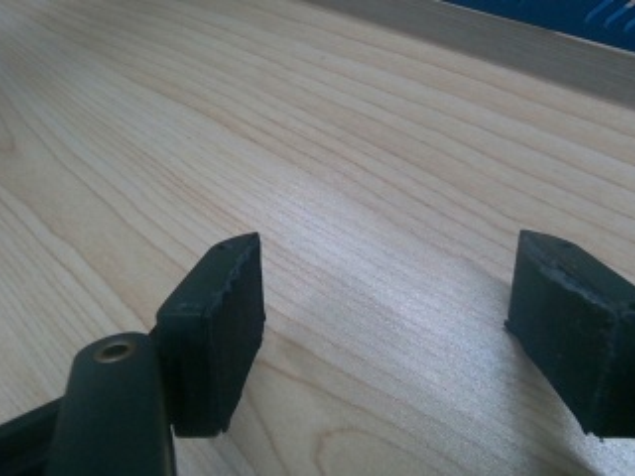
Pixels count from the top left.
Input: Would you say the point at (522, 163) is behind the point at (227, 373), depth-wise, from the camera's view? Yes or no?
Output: yes
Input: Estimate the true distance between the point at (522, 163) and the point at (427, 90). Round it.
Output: approx 5 centimetres
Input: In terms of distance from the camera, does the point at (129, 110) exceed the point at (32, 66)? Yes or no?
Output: no
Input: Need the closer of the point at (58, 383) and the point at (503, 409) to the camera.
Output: The point at (503, 409) is closer to the camera.
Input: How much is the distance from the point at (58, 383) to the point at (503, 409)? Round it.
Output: 11 centimetres or so.
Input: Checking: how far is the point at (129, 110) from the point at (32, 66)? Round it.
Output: Around 8 centimetres, point to point.
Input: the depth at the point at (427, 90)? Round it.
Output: Roughly 15 centimetres from the viewpoint.
